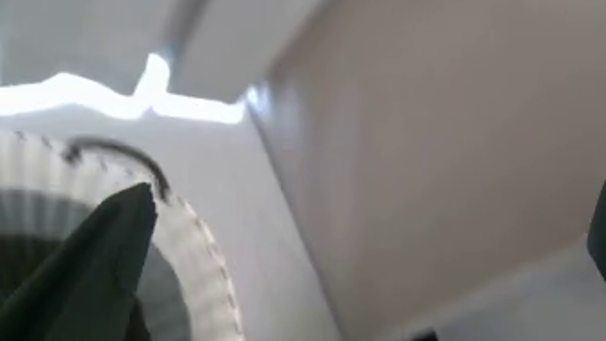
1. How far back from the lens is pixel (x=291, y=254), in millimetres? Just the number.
1484
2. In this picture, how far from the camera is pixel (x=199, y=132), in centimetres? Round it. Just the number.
147
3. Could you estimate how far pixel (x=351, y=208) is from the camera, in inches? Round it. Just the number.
55
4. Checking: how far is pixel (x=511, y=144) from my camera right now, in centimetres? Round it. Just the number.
110
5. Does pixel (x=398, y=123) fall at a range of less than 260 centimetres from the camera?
Yep
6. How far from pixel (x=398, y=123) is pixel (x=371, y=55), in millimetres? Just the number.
163
